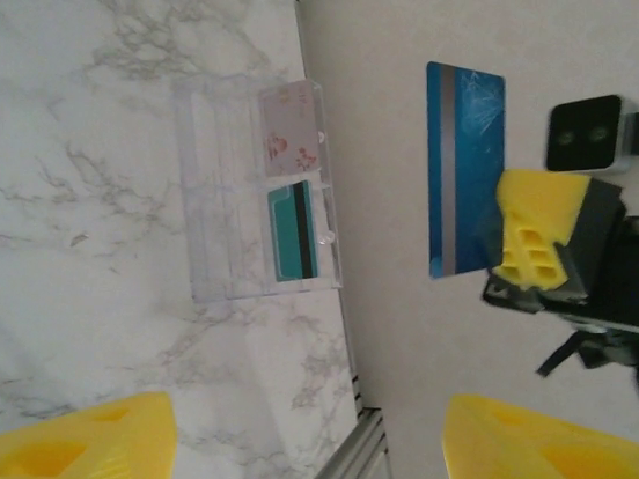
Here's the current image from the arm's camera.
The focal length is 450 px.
<question>How long does the teal card at (293, 231) measure from end to end, in millimeters? Answer in JSON.</question>
<answer>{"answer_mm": 83}</answer>
<question>i need the depth for the pale card at (289, 116)
(in millimeters) Answer in JSON.</question>
<answer>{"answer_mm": 423}</answer>
<question>The pale card at (289, 116) to the teal card at (293, 231), how far, in millimeters? Answer in JSON.</question>
<answer>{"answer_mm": 112}</answer>
